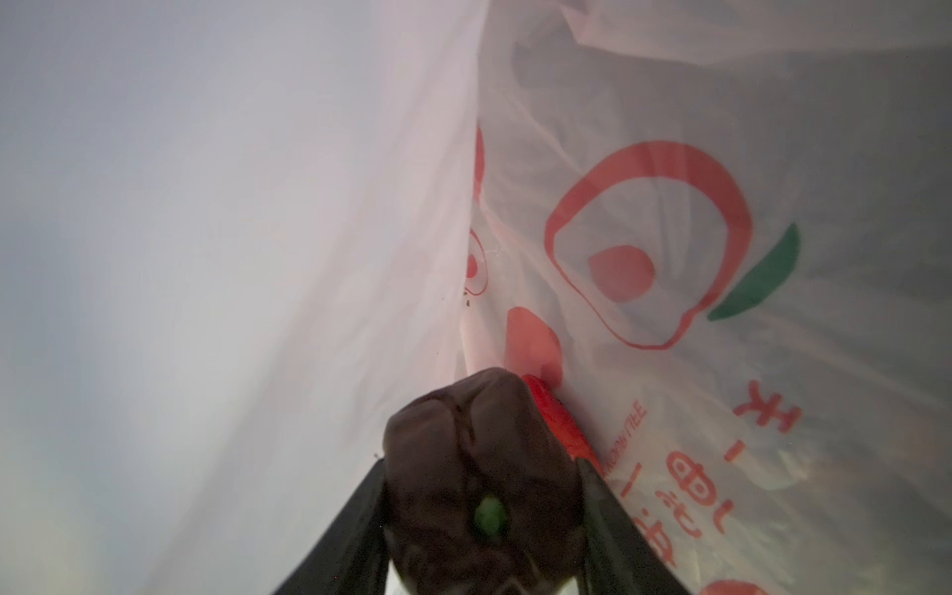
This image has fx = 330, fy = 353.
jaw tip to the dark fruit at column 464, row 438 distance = 3.0 centimetres
